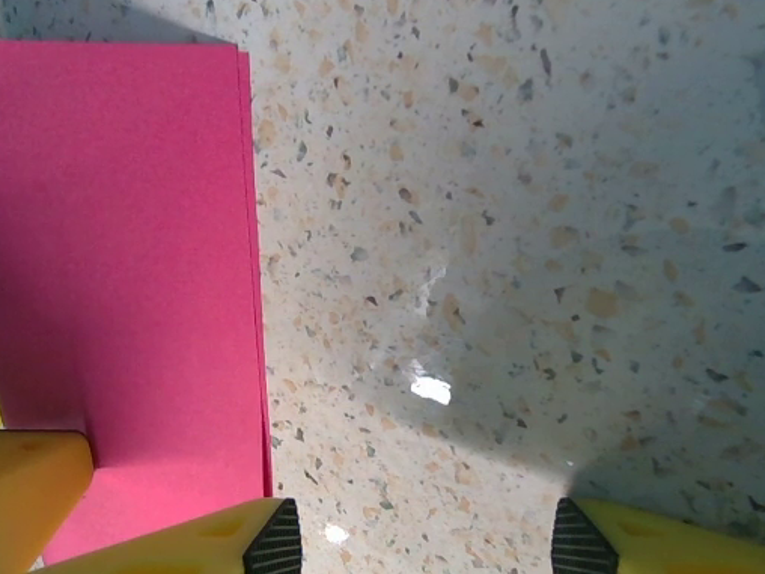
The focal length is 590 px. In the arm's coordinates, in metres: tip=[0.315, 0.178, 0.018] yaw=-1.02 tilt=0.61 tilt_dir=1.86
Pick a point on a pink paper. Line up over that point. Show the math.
Pink paper: pixel (94, 163)
Going straight down, the gripper lands at: (467, 488)
Error right in the image ≈ -0.087 m
Error up in the image ≈ 0.053 m
Image right, in the arm's axes = (cos(yaw), sin(yaw)) = (cos(-1.02), sin(-1.02)) = (0.523, -0.852)
Image up, in the arm's axes = (-sin(yaw), cos(yaw)) = (0.852, 0.523)
Move = error right × image right + error up × image up = -0.087 × (0.523, -0.852) + 0.053 × (0.852, 0.523) = (0.000, 0.102) m
Goal = tip + move = (0.315, 0.178) + (0.000, 0.102) = (0.315, 0.280) m
Distance to move = √(0.000² + 0.102²) = 0.102 m
Lined up already (within 0.02 m)? 0.102 ≥ 0.02, so no
